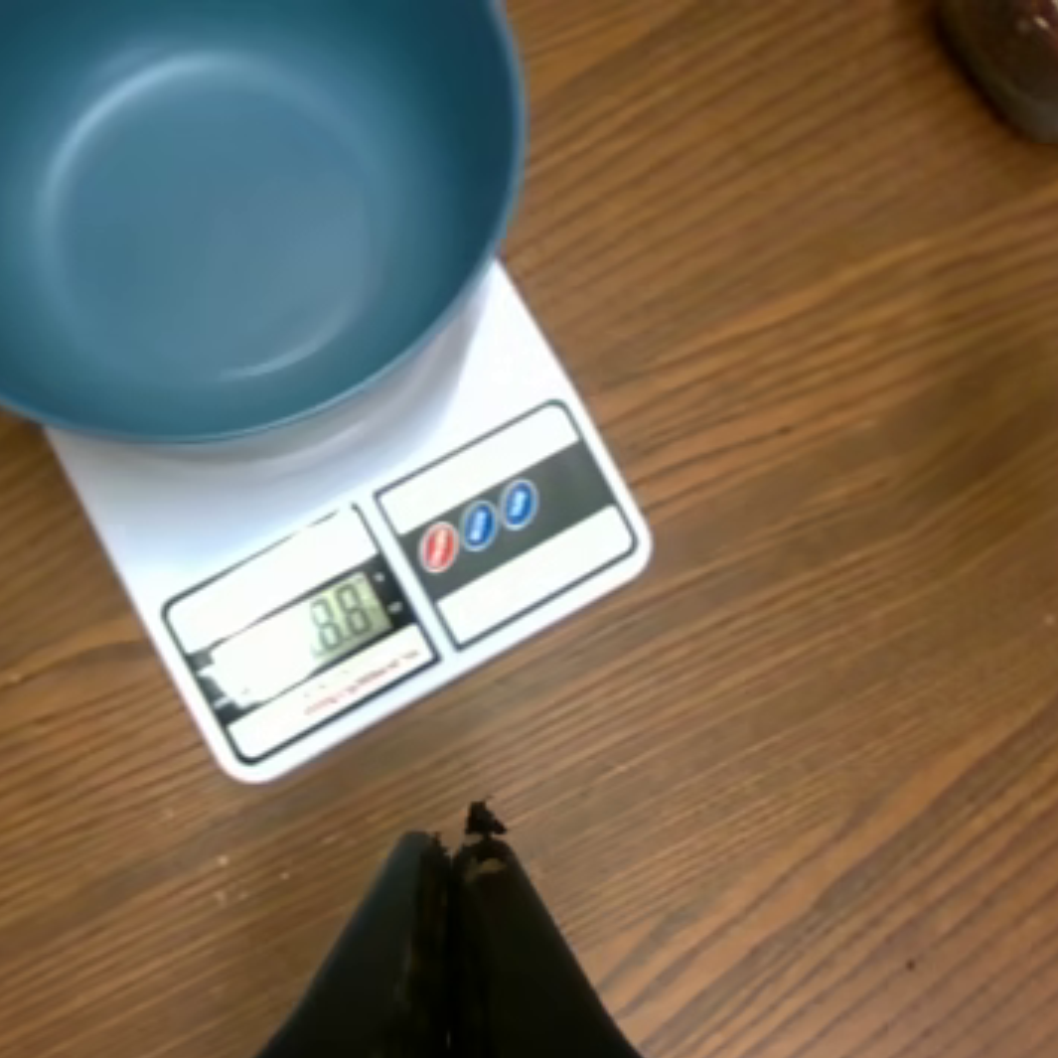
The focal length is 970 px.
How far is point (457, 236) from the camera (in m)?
0.273
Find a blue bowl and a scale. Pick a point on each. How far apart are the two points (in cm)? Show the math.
Blue bowl: at (177, 192), depth ≈ 29.4 cm
Scale: at (350, 549), depth ≈ 29.9 cm
Offset across the image ≈ 12.1 cm
Depth offset = 29.9 − 29.4 = 0.5 cm
Distance = √(offset across the image² + depth offset²) = √(12.1² + 0.5²) = 12.1 cm
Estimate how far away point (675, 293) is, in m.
0.343
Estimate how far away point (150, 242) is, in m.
0.291
